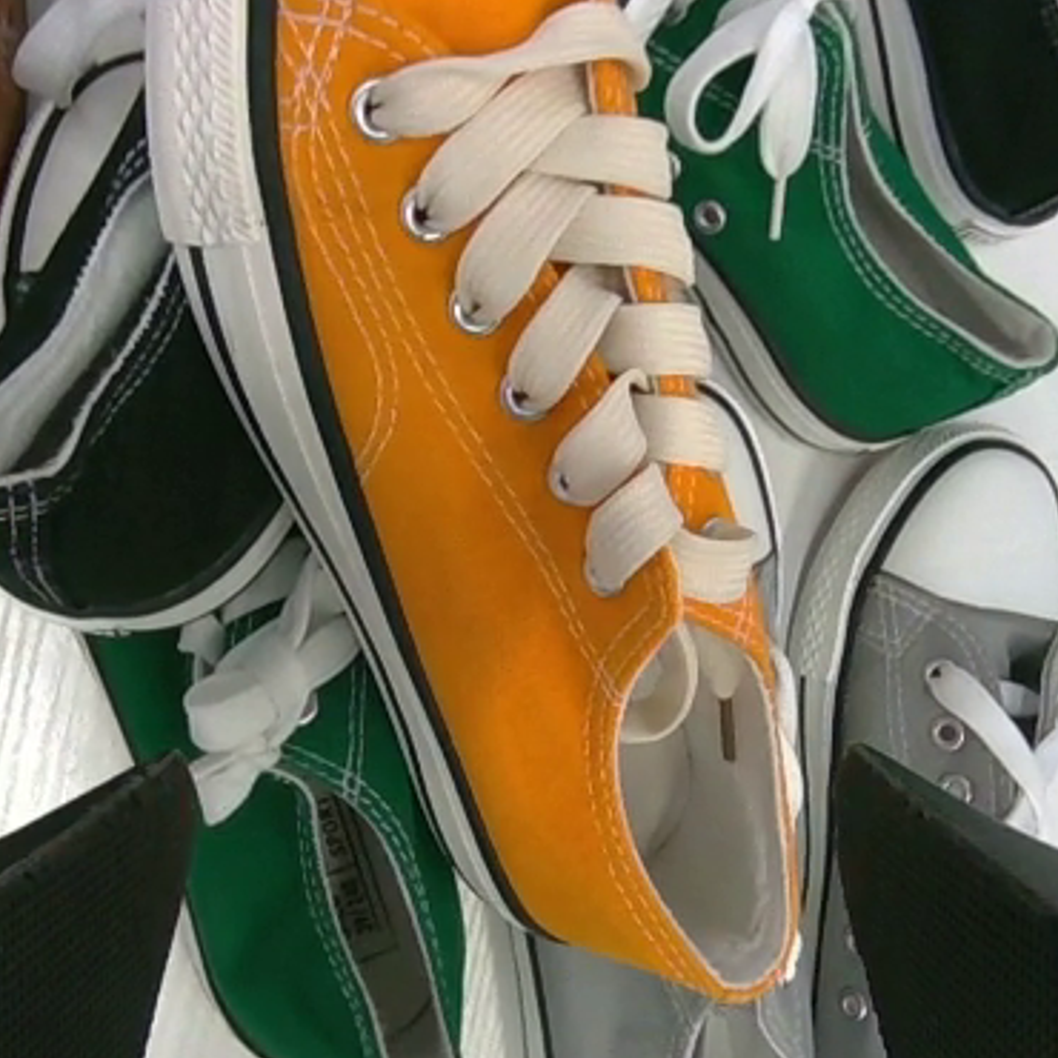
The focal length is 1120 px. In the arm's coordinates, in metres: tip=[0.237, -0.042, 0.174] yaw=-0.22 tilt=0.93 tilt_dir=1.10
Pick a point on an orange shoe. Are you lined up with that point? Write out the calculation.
Orange shoe: pixel (416, 181)
Going straight down, the gripper lands at: (359, 722)
Gap right in the image ≈ -0.004 m
Gap up in the image ≈ 0.091 m
Image right, in the arm's axes = (cos(yaw), sin(yaw)) = (cos(-0.22), sin(-0.22)) = (0.976, -0.218)
Image up, in the arm's axes = (-sin(yaw), cos(yaw)) = (0.218, 0.976)
Move = gap right · image right + gap up · image up = -0.004 · (0.976, -0.218) + 0.091 · (0.218, 0.976) = (0.016, 0.090) m
Goal = tip + move = (0.237, -0.042) + (0.016, 0.090) = (0.253, 0.048) m
Length of the move = √(0.016² + 0.090²) = 0.091 m
Lined up (within 0.02 m)? 0.091 ≥ 0.02, so no
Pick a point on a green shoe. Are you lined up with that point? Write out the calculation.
Green shoe: pixel (324, 913)
Going straight down, the gripper lands at: (359, 722)
Gap right in the image ≈ -0.005 m
Gap up in the image ≈ -0.044 m
Image right, in the arm's axes = (cos(yaw), sin(yaw)) = (cos(-0.22), sin(-0.22)) = (0.976, -0.218)
Image up, in the arm's axes = (-sin(yaw), cos(yaw)) = (0.218, 0.976)
Move = gap right · image right + gap up · image up = -0.005 · (0.976, -0.218) + (-0.044) · (0.218, 0.976) = (-0.014, -0.042) m
Goal = tip + move = (0.237, -0.042) + (-0.014, -0.042) = (0.223, -0.084) m
Length of the move = √((-0.014)² + (-0.042)²) = 0.044 m
Lined up (within 0.02 m)? 0.044 ≥ 0.02, so no
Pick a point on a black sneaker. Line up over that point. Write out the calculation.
Black sneaker: pixel (104, 484)
Going straight down, the gripper lands at: (359, 722)
Gap right in the image ≈ -0.052 m
Gap up in the image ≈ 0.044 m
Image right, in the arm's axes = (cos(yaw), sin(yaw)) = (cos(-0.22), sin(-0.22)) = (0.976, -0.218)
Image up, in the arm's axes = (-sin(yaw), cos(yaw)) = (0.218, 0.976)
Move = gap right · image right + gap up · image up = -0.052 · (0.976, -0.218) + 0.044 · (0.218, 0.976) = (-0.041, 0.054) m
Goal = tip + move = (0.237, -0.042) + (-0.041, 0.054) = (0.196, 0.012) m
Length of the move = √((-0.041)² + 0.054²) = 0.068 m
Lined up to begin with (within 0.02 m)? 0.068 ≥ 0.02, so no
